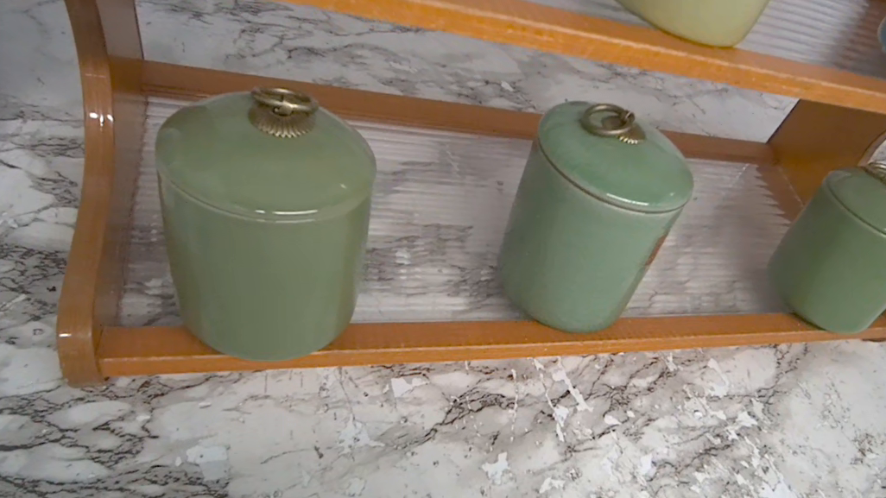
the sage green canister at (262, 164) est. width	7.1 centimetres.
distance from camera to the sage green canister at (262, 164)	19.8 centimetres.
